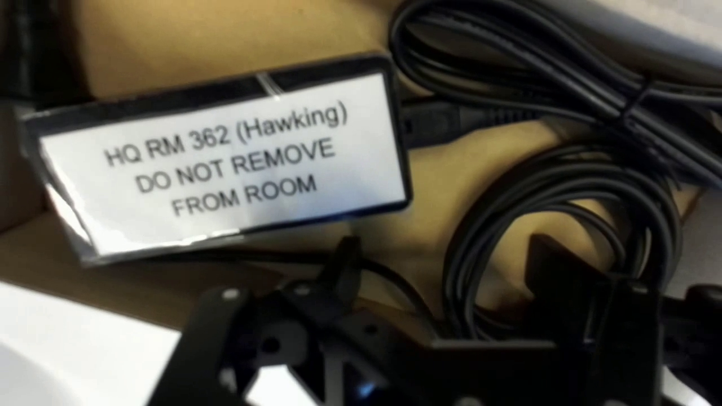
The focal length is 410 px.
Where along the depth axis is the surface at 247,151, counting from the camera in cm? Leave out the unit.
12.3
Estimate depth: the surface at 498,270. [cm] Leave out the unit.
16.5
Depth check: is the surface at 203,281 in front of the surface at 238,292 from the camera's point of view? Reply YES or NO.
NO
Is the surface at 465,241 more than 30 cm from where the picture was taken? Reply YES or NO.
NO
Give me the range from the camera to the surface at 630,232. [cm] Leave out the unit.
16.0
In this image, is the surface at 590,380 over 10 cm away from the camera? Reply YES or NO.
NO
